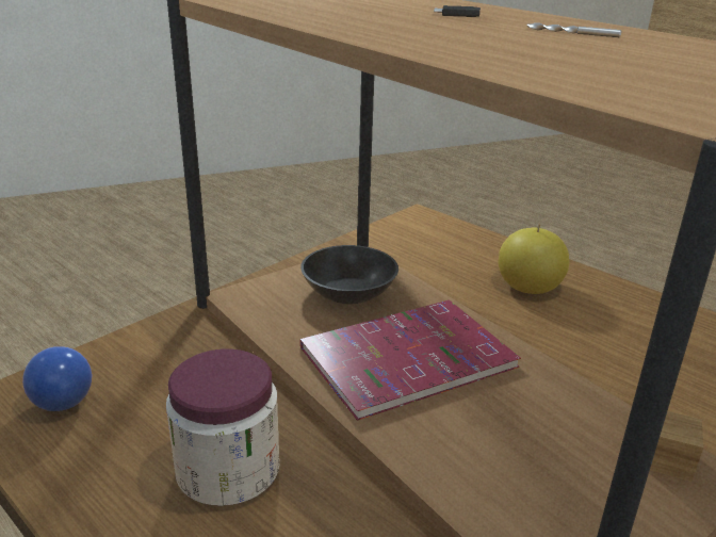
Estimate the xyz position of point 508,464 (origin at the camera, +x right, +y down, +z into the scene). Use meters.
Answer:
(0.120, 0.156, 0.549)

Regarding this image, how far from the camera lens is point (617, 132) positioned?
30.3 cm

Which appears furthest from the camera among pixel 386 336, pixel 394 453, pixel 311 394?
pixel 386 336

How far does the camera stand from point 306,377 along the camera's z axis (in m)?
0.641

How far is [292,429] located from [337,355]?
0.089 m

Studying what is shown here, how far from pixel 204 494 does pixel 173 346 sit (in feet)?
0.740

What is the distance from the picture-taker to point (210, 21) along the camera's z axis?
0.582 m

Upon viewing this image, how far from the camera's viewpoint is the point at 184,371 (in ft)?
1.685

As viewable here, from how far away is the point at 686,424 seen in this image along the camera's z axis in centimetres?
54.4

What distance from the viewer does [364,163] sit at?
32.82 inches

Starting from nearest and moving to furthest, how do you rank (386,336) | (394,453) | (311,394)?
(394,453), (311,394), (386,336)

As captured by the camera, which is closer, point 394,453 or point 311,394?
point 394,453

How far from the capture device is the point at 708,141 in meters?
0.271

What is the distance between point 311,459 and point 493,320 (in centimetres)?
29.2

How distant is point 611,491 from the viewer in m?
0.354

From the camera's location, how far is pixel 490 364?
0.648 metres

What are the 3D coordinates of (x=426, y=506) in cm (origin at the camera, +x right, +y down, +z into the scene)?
(5.1, 17.7, 51.2)

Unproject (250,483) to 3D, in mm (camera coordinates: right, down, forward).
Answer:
(-80, 161, 514)

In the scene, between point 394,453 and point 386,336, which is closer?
point 394,453

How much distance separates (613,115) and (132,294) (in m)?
2.340

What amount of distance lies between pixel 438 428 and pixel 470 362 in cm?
9.0

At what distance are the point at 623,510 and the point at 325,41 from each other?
33.3 cm
